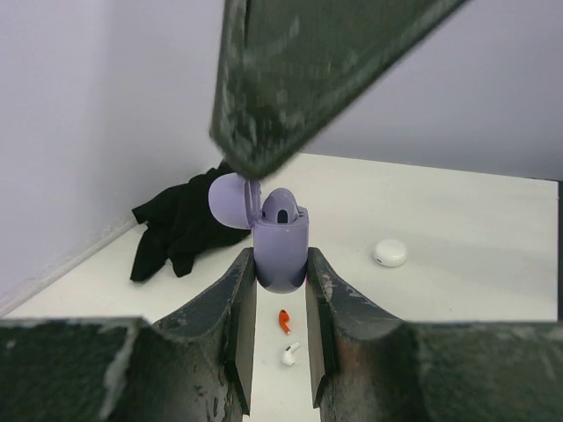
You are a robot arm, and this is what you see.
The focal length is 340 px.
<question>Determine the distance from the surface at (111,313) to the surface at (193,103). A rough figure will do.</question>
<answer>49 centimeters.</answer>
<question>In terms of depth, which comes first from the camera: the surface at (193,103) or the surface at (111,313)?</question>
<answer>The surface at (111,313).</answer>
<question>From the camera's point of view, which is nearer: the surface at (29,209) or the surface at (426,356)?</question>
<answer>The surface at (426,356).</answer>
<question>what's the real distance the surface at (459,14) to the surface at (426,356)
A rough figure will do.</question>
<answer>75 centimeters.</answer>
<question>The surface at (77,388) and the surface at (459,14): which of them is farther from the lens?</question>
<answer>The surface at (459,14).</answer>
